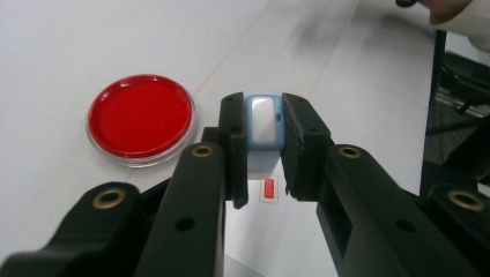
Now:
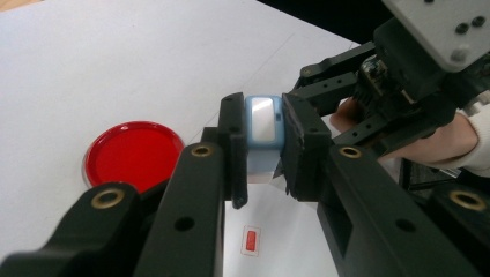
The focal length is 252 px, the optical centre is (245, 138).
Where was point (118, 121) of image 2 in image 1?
[117, 77]
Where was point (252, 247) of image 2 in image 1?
[271, 195]
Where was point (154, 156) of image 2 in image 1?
[159, 110]
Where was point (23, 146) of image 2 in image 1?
[24, 111]
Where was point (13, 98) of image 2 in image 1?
[4, 63]
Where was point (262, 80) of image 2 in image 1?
[269, 20]
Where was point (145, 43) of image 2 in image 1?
out of view
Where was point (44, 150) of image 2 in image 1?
[46, 114]
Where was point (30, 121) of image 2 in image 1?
[26, 86]
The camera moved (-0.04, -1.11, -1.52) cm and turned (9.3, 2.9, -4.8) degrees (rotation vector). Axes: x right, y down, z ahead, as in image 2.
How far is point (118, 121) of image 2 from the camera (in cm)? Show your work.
Match in image 1: (117, 77)
Lens distortion: small
Without the rotation = (117, 77) rotated by (-9.3, -2.9, 4.8) degrees = (108, 107)
Shift in y = 107 - 121 = -14 px
Pixels from centre = 107 - 138 = -31 px
Depth = (focal length * move down - pixels from centre * move ahead) / shift = (252 * (-1.11) - (-31) * (-1.52)) / (-14) = (-279.72 - 47.12) / (-14) = -326.84 / (-14) = 23.3 cm
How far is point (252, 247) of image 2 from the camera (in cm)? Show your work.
Match in image 1: (271, 195)
Lens distortion: small
Without the rotation = (271, 195) rotated by (-9.3, -2.9, 4.8) degrees = (252, 241)
Shift in y = 241 - 247 = -6 px, too small to triangulate
Estimated depth: about 19.1 cm
